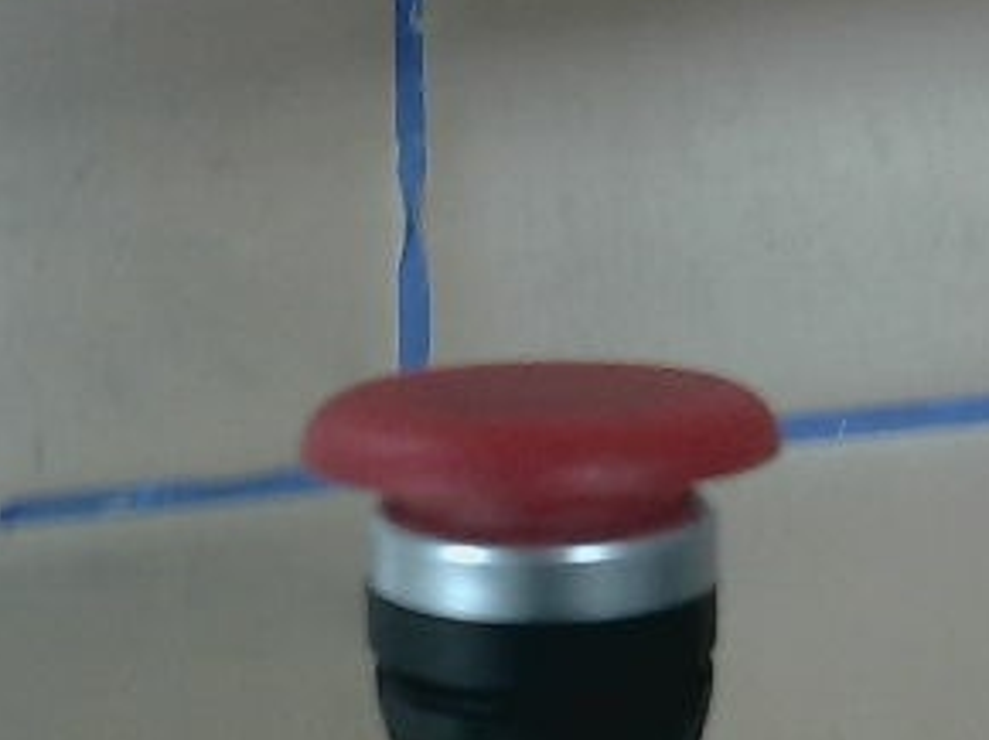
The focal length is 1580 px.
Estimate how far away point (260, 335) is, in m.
0.506
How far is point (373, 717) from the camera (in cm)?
44.0
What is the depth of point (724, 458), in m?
0.121
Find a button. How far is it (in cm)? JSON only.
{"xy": [540, 472], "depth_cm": 11.7}
